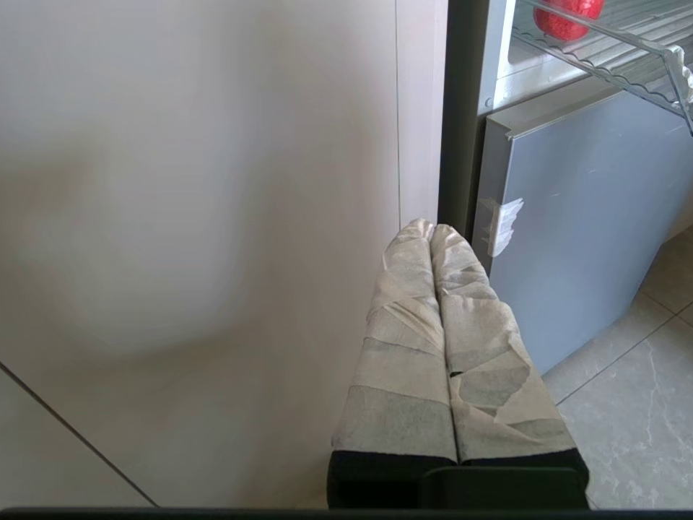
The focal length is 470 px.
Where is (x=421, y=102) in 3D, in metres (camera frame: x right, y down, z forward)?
(0.086, -0.181, 0.535)

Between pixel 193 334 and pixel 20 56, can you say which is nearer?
pixel 20 56

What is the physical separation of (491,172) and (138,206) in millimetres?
399

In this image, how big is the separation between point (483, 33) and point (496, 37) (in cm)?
2.1

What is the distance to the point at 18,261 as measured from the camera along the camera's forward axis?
399mm

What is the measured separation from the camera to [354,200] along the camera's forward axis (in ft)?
1.85

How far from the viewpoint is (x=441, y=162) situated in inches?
25.18

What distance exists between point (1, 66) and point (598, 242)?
84.8cm

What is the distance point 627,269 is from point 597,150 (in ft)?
1.62

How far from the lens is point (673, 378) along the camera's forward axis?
1.10 metres

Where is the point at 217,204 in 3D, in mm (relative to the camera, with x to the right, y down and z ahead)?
(-124, -53, 468)

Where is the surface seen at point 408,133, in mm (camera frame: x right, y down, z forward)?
(73, -148, 551)

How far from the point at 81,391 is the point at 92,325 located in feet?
0.29

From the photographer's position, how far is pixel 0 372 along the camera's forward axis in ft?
1.46

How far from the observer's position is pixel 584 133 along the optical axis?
0.59 meters

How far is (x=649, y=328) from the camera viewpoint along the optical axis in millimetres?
1205

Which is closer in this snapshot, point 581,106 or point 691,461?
point 581,106

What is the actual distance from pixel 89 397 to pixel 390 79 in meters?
0.46

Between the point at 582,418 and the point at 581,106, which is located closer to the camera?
the point at 581,106

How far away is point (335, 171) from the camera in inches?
20.67

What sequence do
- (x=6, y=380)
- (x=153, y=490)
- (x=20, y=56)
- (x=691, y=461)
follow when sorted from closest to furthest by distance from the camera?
1. (x=20, y=56)
2. (x=6, y=380)
3. (x=153, y=490)
4. (x=691, y=461)

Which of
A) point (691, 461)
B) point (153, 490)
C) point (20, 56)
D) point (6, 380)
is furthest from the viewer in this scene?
point (691, 461)

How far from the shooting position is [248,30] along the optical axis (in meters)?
0.39
